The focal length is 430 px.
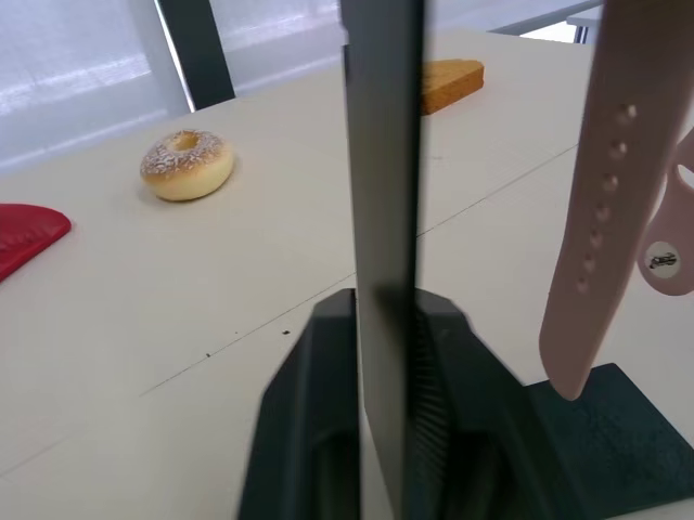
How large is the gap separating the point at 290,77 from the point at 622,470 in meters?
0.732

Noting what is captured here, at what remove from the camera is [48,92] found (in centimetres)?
57.3

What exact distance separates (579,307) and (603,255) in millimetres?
15

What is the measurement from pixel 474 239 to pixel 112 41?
0.591 meters

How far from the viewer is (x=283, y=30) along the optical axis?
0.697 m

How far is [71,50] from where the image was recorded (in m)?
0.568

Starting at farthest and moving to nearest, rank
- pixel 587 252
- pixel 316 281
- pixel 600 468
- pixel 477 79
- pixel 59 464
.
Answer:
pixel 477 79 → pixel 316 281 → pixel 59 464 → pixel 600 468 → pixel 587 252

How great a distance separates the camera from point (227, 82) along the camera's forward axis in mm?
676

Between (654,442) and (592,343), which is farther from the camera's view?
(654,442)

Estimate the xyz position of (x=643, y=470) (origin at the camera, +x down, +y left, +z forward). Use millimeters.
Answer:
(76, -109, 152)

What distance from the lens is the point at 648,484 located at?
0.148 metres

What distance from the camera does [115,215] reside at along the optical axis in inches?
14.72

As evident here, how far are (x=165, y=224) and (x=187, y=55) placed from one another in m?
0.400

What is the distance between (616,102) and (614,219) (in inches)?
0.78

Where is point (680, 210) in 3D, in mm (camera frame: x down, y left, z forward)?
(-14, -90, 112)

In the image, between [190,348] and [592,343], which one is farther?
[190,348]

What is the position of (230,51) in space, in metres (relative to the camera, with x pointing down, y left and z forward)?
(-0.331, 0.177, 0.667)

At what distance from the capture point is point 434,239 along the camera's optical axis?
11.05 inches

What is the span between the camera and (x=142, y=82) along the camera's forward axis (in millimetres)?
630

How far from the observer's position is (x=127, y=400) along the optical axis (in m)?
0.216

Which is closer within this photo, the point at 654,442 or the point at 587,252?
the point at 587,252

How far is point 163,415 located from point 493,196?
0.839 feet

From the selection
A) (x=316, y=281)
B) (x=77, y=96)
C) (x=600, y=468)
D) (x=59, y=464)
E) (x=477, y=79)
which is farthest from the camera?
(x=77, y=96)
